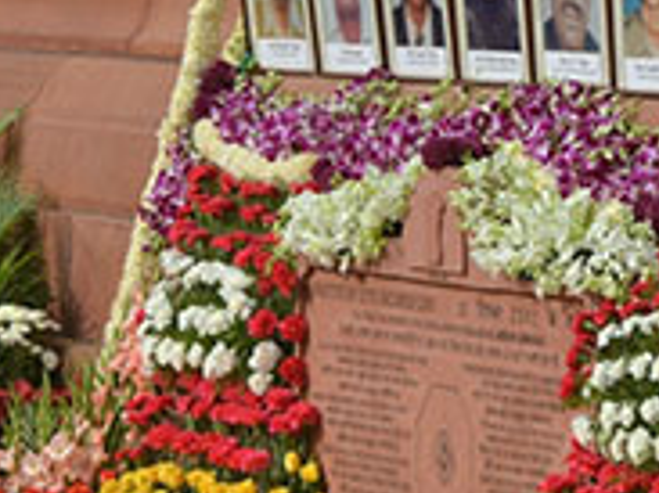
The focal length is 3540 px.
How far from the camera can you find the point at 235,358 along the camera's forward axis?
11162 millimetres

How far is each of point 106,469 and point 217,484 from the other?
0.62 m

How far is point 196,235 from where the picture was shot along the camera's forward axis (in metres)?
11.6

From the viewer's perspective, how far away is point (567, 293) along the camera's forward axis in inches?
388

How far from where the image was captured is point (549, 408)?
9978 millimetres

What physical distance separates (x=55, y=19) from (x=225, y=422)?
9.14ft

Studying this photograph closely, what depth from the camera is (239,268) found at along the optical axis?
37.2 ft

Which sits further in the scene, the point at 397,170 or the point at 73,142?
the point at 73,142

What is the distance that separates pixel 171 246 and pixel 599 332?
2.44 meters

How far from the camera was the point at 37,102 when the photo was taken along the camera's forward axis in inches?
525

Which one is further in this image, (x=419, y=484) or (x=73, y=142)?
(x=73, y=142)

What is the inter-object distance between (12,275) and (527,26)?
9.96 ft

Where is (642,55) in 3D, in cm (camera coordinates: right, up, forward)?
(89, 54, 1019)

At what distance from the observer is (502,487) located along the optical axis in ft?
33.3

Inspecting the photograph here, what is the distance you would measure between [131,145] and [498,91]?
219cm

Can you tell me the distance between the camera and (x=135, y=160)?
1257 centimetres

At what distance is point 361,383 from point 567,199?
1.14 m

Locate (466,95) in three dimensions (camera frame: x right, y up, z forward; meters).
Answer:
(0.42, 0.46, 10.91)

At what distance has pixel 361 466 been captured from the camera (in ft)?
35.4

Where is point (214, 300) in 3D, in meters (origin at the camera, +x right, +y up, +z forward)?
(-0.37, -0.17, 11.37)
